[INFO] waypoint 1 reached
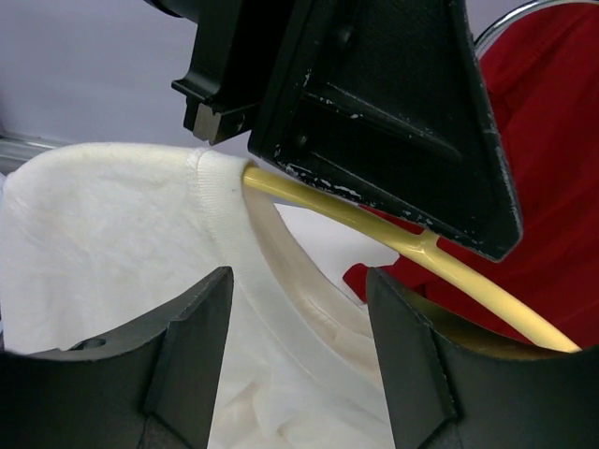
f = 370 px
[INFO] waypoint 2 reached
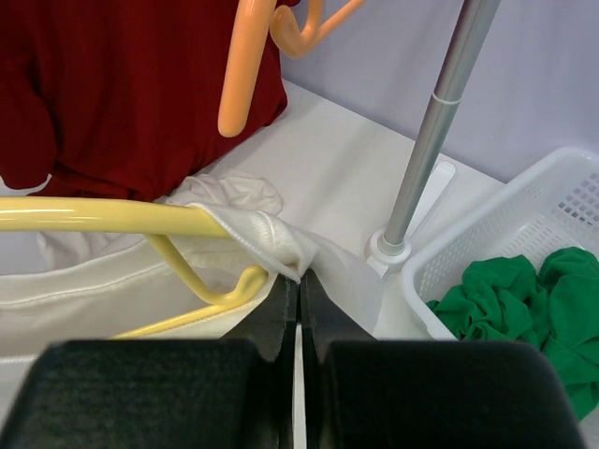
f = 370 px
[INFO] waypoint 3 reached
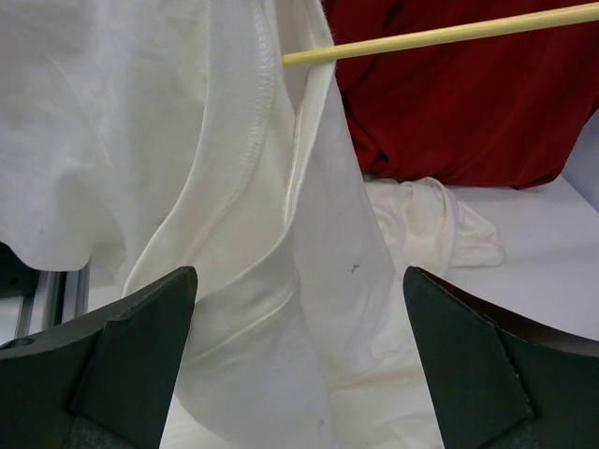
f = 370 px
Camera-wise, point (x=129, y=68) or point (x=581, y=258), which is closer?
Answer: point (x=129, y=68)
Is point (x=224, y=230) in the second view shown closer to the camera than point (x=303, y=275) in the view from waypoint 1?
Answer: yes
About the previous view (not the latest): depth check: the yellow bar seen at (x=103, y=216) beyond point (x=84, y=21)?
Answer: no
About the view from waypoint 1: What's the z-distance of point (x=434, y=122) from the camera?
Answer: 10.1 centimetres
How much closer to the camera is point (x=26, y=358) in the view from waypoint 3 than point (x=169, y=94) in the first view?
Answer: 46.9 centimetres
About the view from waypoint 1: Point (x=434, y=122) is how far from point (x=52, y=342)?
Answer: 27.1 centimetres
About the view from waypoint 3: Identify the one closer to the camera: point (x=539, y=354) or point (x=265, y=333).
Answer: point (x=539, y=354)
